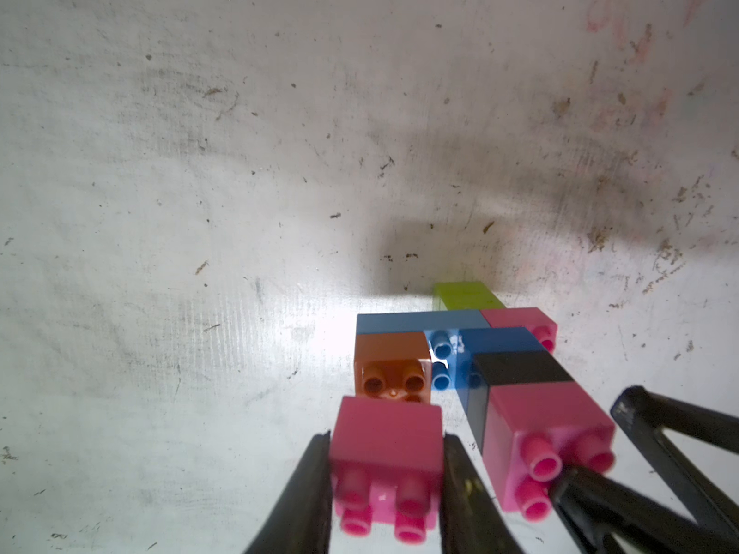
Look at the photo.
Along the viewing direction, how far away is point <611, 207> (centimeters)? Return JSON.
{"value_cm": 18.0}
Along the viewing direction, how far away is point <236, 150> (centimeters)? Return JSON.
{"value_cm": 16.9}
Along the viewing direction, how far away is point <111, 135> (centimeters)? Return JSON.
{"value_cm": 16.7}
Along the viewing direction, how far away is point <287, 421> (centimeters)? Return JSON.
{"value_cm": 22.6}
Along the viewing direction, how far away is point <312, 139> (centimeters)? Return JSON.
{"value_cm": 16.8}
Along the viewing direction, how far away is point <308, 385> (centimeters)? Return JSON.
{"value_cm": 21.6}
